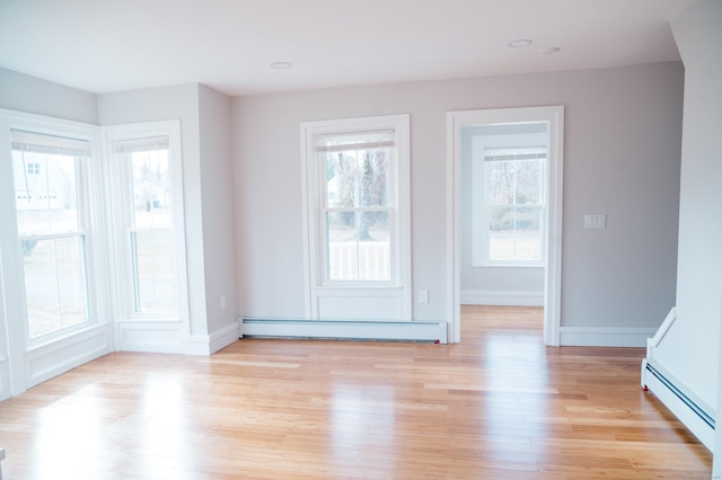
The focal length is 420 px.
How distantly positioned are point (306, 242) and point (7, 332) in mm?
2477

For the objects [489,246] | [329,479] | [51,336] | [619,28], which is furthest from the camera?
[489,246]

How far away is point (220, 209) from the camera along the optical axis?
4.19 metres

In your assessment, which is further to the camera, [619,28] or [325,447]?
[619,28]

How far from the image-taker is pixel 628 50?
3.29m

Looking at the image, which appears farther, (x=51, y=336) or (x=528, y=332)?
(x=528, y=332)

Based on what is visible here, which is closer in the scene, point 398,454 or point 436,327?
point 398,454

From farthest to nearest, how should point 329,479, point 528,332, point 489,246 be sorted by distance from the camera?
point 489,246 → point 528,332 → point 329,479

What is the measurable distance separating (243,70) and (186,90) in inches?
26.2

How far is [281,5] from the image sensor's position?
242cm

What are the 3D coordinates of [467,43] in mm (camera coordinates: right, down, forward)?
(771, -1423, 3070)

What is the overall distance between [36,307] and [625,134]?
5.22 m

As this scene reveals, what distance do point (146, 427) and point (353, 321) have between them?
2118 millimetres

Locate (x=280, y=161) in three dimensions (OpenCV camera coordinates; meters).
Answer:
(-0.82, -0.80, 4.32)

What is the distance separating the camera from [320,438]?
8.13ft

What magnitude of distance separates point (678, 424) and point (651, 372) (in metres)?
0.45

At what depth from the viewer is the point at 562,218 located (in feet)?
12.7

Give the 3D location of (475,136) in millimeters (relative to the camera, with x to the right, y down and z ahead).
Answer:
(1523, -1373, 5648)

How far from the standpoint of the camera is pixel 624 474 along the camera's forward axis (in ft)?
6.83

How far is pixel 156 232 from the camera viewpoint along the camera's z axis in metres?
4.06

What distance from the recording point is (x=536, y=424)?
258 cm

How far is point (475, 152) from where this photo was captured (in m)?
5.71

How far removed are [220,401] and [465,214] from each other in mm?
3966
